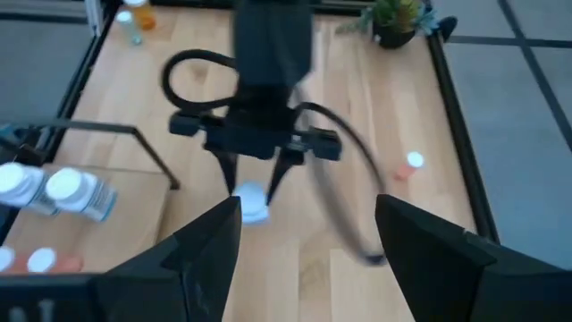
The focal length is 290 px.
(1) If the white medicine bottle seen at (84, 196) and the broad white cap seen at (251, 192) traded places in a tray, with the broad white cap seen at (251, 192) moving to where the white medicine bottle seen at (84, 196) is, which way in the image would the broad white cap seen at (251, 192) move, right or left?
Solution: left
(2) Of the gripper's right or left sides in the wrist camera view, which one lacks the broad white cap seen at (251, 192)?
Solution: right
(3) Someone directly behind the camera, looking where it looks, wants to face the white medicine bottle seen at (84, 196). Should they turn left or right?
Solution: left
